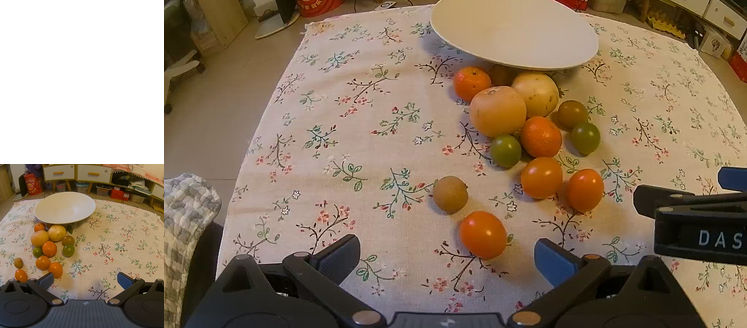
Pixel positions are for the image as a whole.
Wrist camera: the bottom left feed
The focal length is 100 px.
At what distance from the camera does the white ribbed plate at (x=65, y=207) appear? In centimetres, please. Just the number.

35.3

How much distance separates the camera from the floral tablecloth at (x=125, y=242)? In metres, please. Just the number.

0.264

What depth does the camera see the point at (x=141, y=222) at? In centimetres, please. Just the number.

32.5

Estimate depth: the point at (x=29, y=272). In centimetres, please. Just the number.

21.1

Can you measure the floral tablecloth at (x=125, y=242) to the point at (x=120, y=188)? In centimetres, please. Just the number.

102.1

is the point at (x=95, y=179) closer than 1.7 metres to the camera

Yes.

